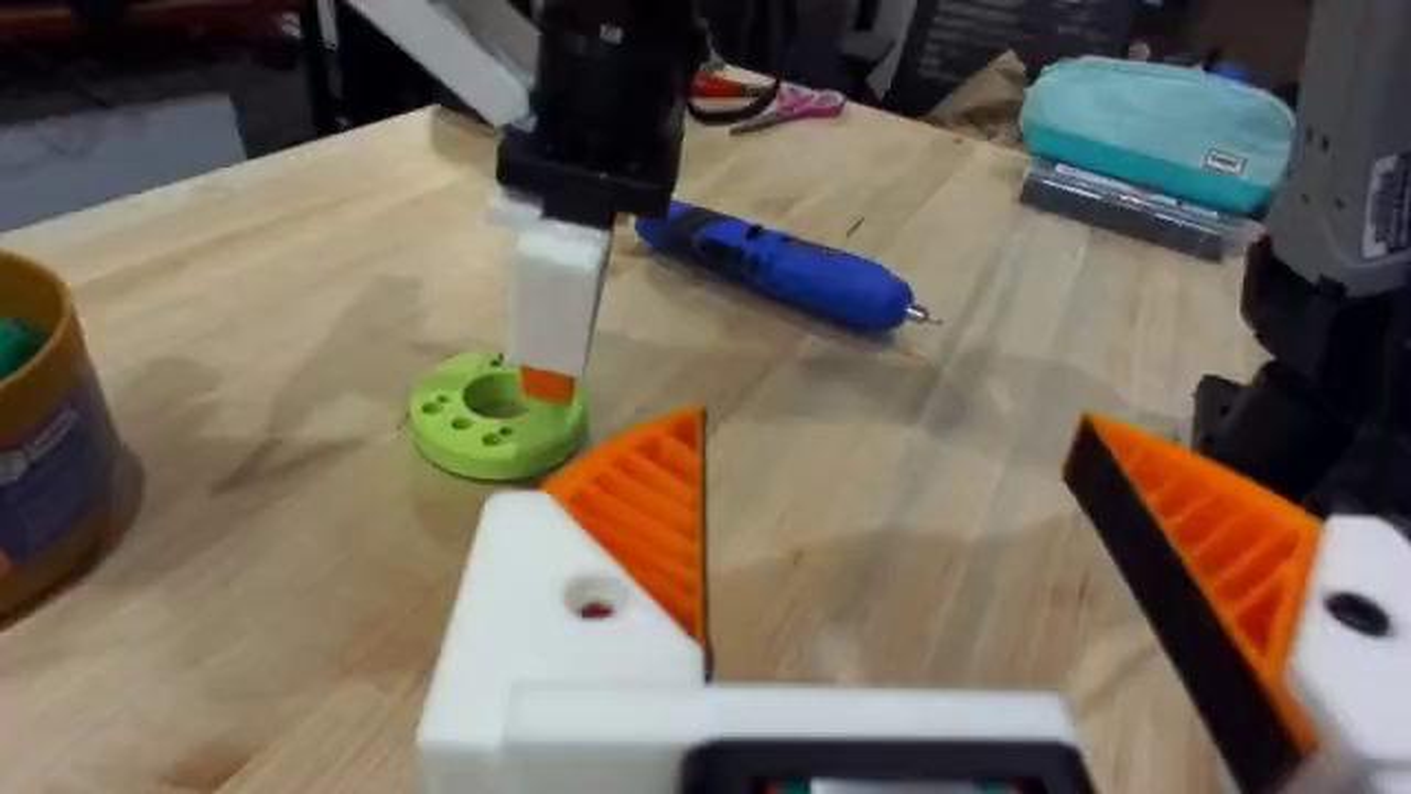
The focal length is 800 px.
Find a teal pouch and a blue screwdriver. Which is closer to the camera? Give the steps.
Teal pouch: at (1158, 124), depth ≈ 73.6 cm
Blue screwdriver: at (805, 274), depth ≈ 53.2 cm
Compare the depths: 53.2 < 73.6
Answer: blue screwdriver
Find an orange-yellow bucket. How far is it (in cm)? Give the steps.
Pixel: (56, 426)
Edges: (59, 279), (59, 583)
Size in the image = 583 - 279 = 304 px
Actual size ≈ 11.6 cm
Distance from the camera = focal length · actual size / size in the image = 800 · 11.6 / 304 = 30.5 cm
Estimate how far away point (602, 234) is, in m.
0.325
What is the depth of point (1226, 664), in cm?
14.5
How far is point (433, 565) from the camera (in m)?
0.345
